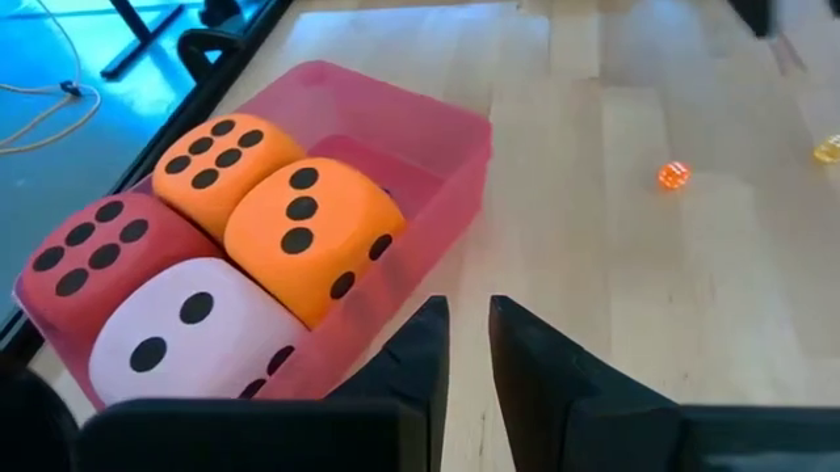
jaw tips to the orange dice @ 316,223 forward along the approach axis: 11 centimeters.
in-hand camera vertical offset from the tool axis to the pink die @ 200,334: 5 centimeters down.
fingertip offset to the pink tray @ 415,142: 2 centimeters left, 1 centimeter up, 25 centimeters forward.
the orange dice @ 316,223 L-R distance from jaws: 7 centimeters left.
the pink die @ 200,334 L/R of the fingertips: Left.
